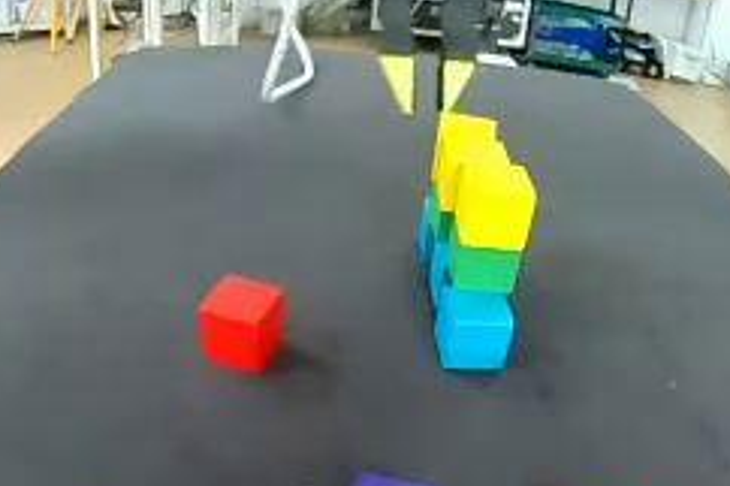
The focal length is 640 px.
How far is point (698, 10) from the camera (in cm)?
403.6
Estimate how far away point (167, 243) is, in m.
0.375
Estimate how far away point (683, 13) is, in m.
4.076
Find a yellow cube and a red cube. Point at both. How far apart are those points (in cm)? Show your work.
Yellow cube: at (493, 185), depth ≈ 27.4 cm
Red cube: at (239, 312), depth ≈ 28.0 cm
Gap across the image ≈ 12.5 cm
Depth gap = 28.0 - 27.4 = 0.6 cm
Distance = √(gap across the image² + depth gap²) = √(12.5² + 0.6²) = 12.5 cm
